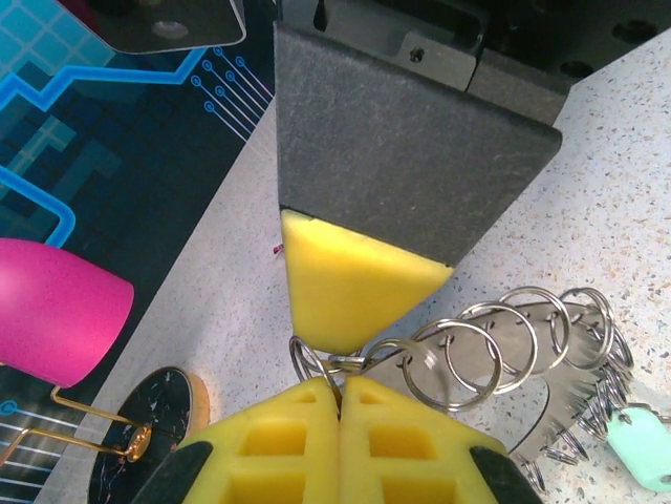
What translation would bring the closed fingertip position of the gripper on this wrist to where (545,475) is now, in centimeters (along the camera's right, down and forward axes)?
(10.8, 8.2, 11.7)

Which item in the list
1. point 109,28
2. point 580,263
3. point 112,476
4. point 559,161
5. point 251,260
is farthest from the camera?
point 251,260

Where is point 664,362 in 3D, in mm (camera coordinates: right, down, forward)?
(167, 57, 206)

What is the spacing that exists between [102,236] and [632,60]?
0.62m

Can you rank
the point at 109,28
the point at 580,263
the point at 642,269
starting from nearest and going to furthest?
1. the point at 109,28
2. the point at 642,269
3. the point at 580,263

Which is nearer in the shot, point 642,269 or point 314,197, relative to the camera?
point 314,197

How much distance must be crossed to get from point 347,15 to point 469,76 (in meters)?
0.02

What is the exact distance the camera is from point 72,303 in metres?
0.26

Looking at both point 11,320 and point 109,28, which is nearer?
point 109,28

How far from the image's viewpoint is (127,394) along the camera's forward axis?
1.659ft

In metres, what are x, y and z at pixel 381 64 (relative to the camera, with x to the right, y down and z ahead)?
(0.008, -0.032, 0.069)

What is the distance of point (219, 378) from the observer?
412 mm

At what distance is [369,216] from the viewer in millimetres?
76

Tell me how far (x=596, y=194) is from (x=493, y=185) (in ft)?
0.83

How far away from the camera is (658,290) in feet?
0.73

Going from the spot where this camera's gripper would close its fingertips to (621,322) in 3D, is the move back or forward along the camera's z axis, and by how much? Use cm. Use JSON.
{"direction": "forward", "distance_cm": 13.3}

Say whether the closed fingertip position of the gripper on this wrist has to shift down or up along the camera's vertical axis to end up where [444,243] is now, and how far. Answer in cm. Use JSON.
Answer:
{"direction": "up", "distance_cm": 3.6}

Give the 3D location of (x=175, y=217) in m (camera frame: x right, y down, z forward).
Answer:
(-0.248, -0.052, 0.632)

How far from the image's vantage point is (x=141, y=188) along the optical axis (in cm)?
59.5

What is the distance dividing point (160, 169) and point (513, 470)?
648mm

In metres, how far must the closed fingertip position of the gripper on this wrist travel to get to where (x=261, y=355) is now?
0.32

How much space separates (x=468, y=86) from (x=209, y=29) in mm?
79

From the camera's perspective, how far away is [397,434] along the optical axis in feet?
0.23

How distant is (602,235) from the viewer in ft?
0.85

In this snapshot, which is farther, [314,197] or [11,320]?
[11,320]

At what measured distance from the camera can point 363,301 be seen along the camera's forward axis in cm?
8.5
